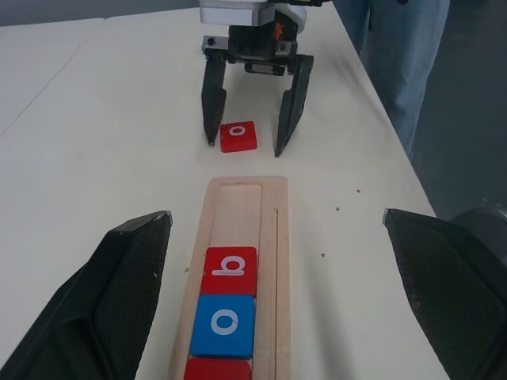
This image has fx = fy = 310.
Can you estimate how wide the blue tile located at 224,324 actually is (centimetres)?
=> 2.8 centimetres
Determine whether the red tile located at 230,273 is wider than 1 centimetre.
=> yes
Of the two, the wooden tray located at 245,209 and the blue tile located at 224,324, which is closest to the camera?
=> the blue tile
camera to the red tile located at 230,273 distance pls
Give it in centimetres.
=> 16.0 centimetres
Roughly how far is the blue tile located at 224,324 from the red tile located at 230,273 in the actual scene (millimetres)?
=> 26 millimetres
